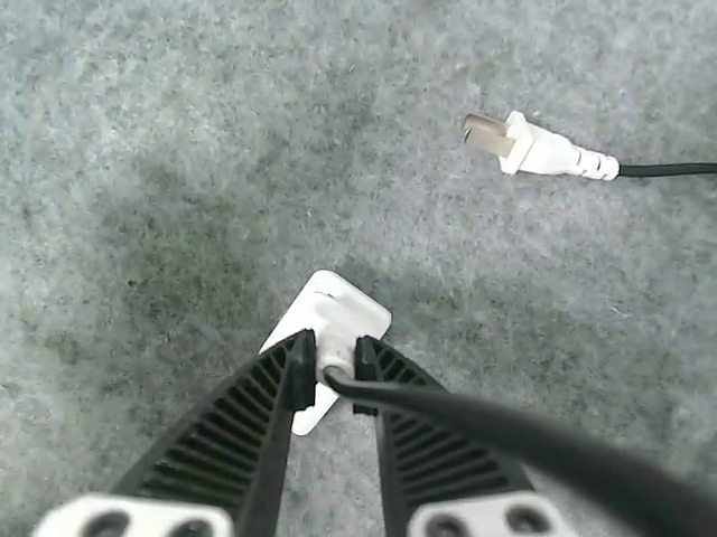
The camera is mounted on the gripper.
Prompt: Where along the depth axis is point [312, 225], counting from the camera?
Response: approx. 18.8 centimetres

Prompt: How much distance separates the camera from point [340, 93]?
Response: approx. 19.1 centimetres

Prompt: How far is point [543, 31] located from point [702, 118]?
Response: approx. 6.2 centimetres

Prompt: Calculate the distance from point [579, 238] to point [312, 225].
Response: approx. 9.4 centimetres

